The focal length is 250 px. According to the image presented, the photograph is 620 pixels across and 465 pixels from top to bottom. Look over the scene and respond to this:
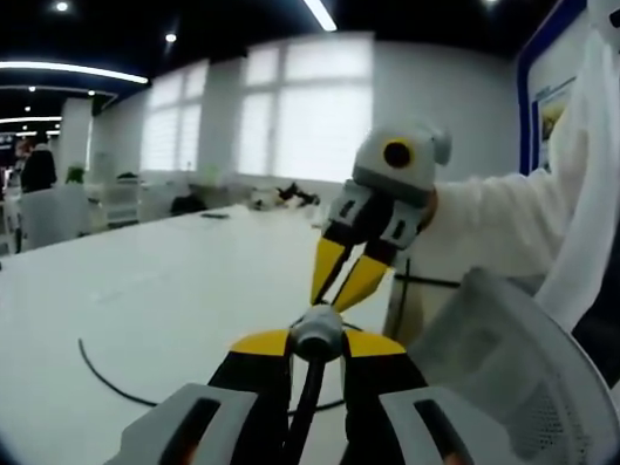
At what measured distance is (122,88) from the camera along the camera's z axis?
304.4cm

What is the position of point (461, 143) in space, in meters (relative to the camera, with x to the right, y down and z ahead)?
(1.383, -0.800, 1.860)

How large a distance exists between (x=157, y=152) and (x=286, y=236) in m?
3.197

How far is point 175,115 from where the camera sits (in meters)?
2.869

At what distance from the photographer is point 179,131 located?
9.491ft

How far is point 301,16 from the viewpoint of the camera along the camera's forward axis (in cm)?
199.5

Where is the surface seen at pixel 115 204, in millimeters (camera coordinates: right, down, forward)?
(-2219, -285, 2179)

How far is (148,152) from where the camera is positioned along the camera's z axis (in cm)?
318.9

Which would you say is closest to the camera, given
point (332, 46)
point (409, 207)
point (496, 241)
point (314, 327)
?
point (314, 327)

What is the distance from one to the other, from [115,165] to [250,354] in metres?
5.278

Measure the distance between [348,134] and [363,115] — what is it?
0.240 meters

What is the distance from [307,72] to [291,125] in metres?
0.623

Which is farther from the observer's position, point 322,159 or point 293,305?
point 322,159

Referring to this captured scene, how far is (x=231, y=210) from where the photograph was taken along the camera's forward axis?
5.412 feet

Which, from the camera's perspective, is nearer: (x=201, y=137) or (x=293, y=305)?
(x=293, y=305)

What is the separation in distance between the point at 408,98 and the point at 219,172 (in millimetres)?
2241

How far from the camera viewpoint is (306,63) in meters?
2.177

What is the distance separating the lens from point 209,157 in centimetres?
281.2

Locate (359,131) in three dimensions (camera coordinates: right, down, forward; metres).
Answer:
(0.467, -0.956, 2.193)

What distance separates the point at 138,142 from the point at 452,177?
4.473m

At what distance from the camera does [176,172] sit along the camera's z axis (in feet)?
9.978

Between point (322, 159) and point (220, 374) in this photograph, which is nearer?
point (220, 374)

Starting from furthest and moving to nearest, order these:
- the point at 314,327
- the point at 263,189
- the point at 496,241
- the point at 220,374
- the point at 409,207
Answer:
the point at 263,189 > the point at 496,241 > the point at 409,207 > the point at 314,327 > the point at 220,374
